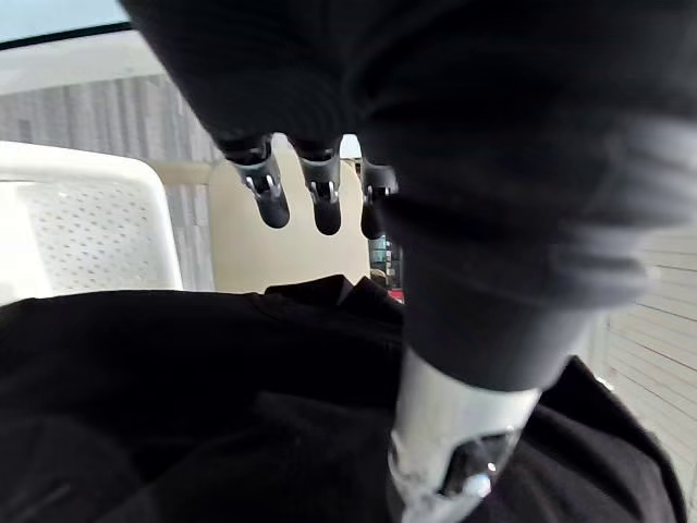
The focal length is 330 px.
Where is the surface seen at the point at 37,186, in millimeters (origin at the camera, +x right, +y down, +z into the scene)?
(-250, -68, 256)

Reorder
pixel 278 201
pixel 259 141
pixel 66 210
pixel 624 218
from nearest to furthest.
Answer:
pixel 624 218 < pixel 259 141 < pixel 278 201 < pixel 66 210

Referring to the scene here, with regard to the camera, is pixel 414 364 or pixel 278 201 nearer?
pixel 414 364

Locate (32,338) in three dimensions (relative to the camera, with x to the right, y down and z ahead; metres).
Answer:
(-0.172, 0.035, 0.173)

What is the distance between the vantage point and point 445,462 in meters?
0.078

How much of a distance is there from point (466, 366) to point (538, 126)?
41 mm

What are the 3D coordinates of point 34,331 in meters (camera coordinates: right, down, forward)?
(-0.174, 0.032, 0.176)

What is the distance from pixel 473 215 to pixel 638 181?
0.97 inches

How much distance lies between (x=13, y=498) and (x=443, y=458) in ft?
0.530

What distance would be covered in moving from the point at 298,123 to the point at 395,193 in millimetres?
33

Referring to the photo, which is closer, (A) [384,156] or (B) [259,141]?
(A) [384,156]

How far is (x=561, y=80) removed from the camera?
0.142 feet

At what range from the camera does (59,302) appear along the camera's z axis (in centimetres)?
19.3

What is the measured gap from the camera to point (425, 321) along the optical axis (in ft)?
0.202

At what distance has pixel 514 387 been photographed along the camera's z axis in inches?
2.45

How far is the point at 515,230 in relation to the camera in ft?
0.159

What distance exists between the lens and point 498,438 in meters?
0.075

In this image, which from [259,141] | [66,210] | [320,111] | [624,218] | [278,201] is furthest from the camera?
[66,210]

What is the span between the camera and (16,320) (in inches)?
7.08

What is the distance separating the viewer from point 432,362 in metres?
0.064

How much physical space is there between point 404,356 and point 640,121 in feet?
0.183

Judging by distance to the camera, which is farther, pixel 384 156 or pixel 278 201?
pixel 278 201

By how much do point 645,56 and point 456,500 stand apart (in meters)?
0.098
